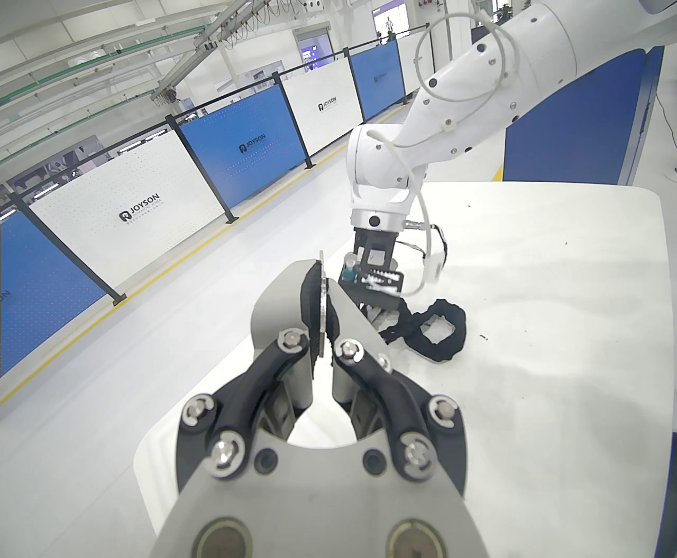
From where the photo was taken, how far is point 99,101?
3830mm

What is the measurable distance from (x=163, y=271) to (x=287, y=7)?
17.781ft

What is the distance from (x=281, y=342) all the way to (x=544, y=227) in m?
0.63

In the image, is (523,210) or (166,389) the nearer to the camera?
(523,210)

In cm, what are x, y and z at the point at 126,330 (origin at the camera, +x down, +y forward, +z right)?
(38.5, 199.3, -160.3)

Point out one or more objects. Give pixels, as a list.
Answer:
- thin metal key [322, 296]

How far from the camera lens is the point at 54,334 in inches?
82.89

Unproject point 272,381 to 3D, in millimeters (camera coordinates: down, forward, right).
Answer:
(30, 78, -16)

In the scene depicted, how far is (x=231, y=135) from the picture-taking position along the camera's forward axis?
2743 millimetres

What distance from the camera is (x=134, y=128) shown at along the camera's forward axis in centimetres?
418.3

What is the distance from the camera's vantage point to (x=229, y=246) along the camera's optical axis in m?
2.53

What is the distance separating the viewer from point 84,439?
128.8 cm

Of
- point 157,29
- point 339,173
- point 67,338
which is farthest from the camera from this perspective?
point 157,29

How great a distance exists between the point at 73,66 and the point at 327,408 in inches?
232.69

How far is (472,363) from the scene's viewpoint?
1.137 feet

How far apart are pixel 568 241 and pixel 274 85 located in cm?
357.3

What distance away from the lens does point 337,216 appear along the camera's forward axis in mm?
2229

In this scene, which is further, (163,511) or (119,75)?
(119,75)
